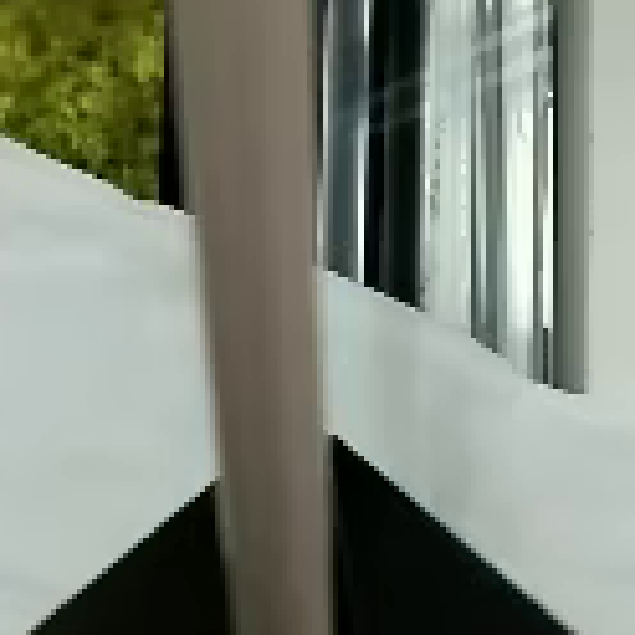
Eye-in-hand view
what is distance of pixel (606, 478) to the camera
I need it in cm. Round it. Just the number.
31
Which sits closer to the camera, pixel (555, 110) or pixel (58, 284), in this frame?
pixel (58, 284)
How far away does pixel (12, 110) sit from the point where this was shot, in cm? Round it. Just the number.
28
Compute the depth of pixel (43, 581) in camera coordinates. I need it in cm. Round it. Just the number.
27
What's the depth of pixel (340, 279) in this frame, in cm? Round it. Just the number.
30
Can you tell how far pixel (396, 263) is from the camera, in cm? Round it. Just the number.
31
how far is pixel (555, 110) from pixel (396, 263) in real life
I need it in cm. Round it. Just the number.
6
